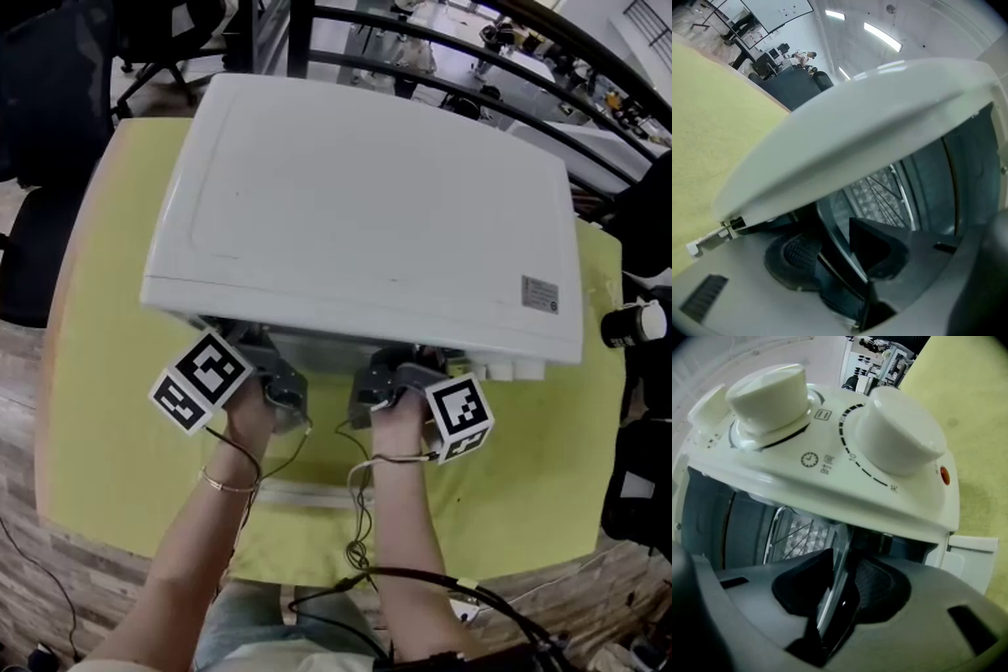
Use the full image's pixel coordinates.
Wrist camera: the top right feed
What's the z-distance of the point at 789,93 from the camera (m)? The point at 789,93 sits about 0.621 m away.
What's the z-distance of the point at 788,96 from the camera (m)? The point at 788,96 sits about 0.620 m away.
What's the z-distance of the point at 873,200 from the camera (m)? The point at 873,200 sits about 0.283 m away.
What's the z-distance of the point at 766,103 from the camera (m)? The point at 766,103 sits about 0.213 m away.
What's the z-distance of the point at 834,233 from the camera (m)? The point at 834,233 sits about 0.088 m away.
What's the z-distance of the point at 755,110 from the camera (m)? The point at 755,110 sits about 0.160 m away.
